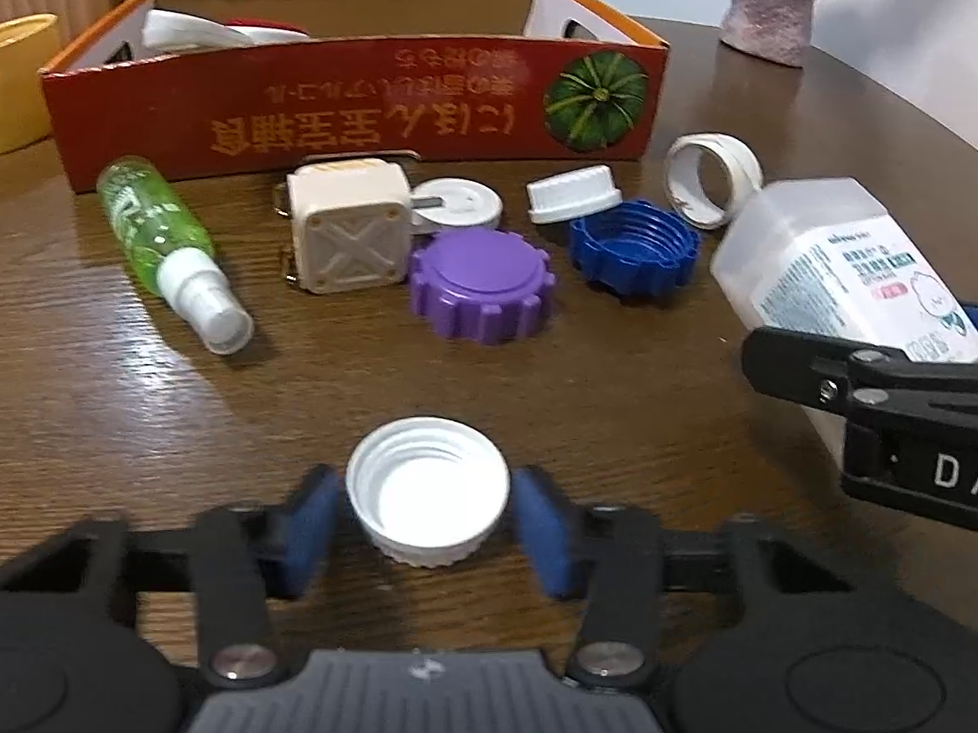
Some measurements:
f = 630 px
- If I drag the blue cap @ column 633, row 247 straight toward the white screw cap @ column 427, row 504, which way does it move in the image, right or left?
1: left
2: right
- 1: left
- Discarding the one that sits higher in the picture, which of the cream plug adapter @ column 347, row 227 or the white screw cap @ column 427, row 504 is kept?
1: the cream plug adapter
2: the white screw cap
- 2: the white screw cap
